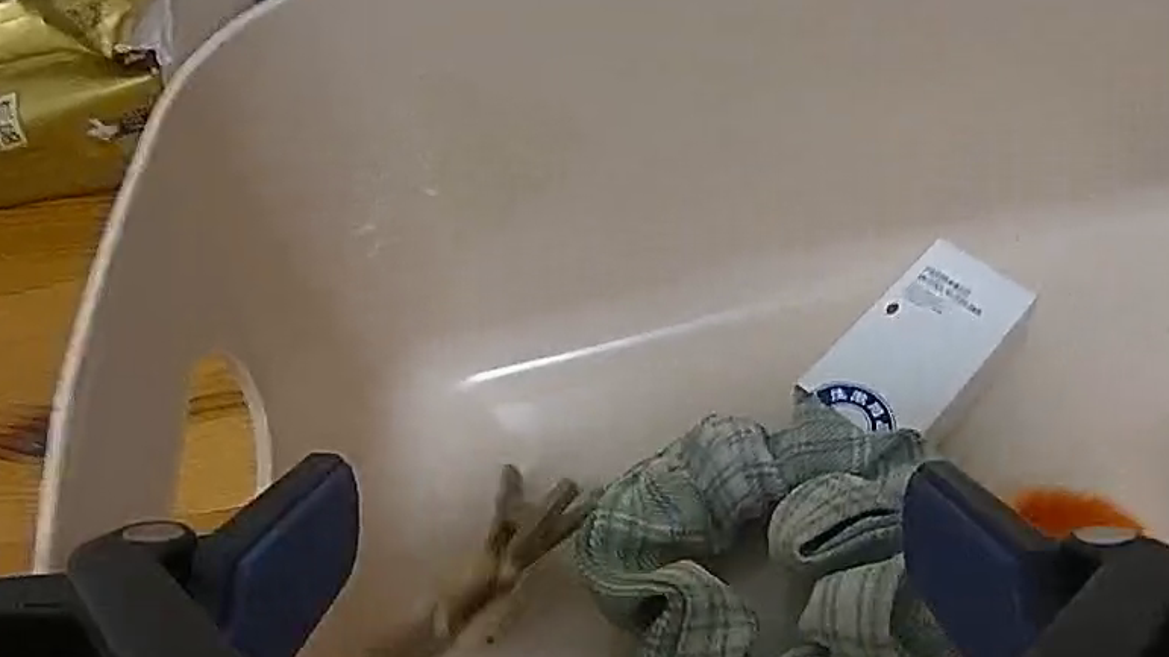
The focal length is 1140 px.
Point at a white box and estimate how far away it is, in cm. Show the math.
Position in the image: (921, 339)
Edges: (872, 307), (971, 382)
Size in pixels = √((971 − 872)² + (382 − 307)²) = 124 px
Physical size ≈ 3.0 cm
Distance from the camera = focal length × physical size ÷ size in pixels = 1140 × 3.0 ÷ 124 = 27.6 cm
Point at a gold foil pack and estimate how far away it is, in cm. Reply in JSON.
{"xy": [11, 81], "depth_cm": 33.7}
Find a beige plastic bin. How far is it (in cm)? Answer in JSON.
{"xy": [633, 5], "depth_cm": 23.3}
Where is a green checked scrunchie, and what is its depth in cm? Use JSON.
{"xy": [754, 551], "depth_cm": 22.4}
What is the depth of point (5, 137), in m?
0.336
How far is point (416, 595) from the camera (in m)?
0.242
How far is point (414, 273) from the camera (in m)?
0.263
